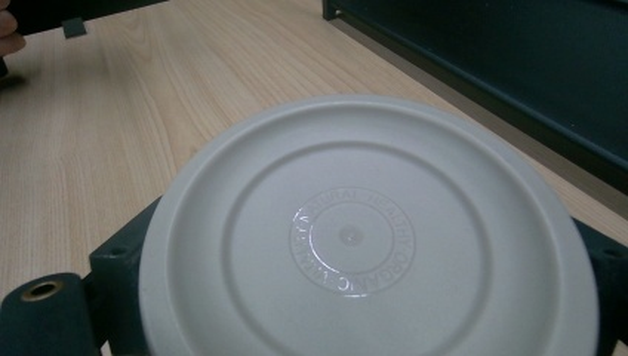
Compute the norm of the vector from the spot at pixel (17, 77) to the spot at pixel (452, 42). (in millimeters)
373

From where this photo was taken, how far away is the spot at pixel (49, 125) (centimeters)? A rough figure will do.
23

